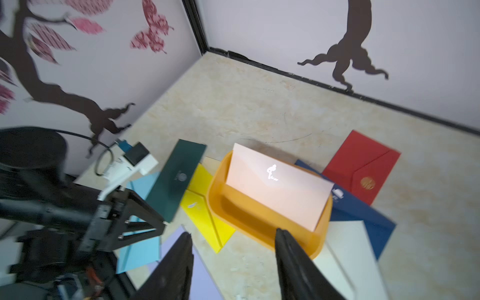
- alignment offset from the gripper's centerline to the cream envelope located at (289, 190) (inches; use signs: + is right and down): 4.4, 5.9
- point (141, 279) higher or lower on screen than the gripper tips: lower
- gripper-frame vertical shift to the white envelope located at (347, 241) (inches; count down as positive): 9.0
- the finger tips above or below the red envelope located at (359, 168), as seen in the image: below
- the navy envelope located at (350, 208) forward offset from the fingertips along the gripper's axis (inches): 8.2
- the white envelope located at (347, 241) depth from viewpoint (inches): 13.4
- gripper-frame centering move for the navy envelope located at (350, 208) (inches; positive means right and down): 9.9, 7.6
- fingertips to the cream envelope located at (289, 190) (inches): 11.2
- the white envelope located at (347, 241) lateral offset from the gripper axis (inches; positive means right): 9.0
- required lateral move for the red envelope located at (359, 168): right
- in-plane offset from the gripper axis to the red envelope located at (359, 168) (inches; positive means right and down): 11.7, 5.5
